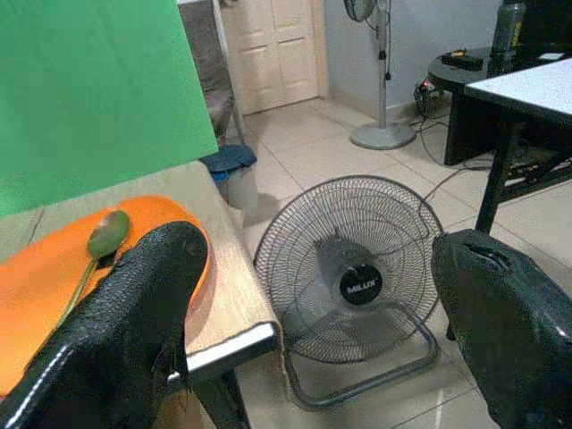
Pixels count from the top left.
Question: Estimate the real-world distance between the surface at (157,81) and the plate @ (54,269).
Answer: ~0.249 m.

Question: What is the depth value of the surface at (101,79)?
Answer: ~0.432 m.

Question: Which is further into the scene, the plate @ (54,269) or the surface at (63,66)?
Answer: The surface at (63,66).

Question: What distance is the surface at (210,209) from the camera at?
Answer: ~0.412 m.

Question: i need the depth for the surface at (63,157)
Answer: ~0.461 m.

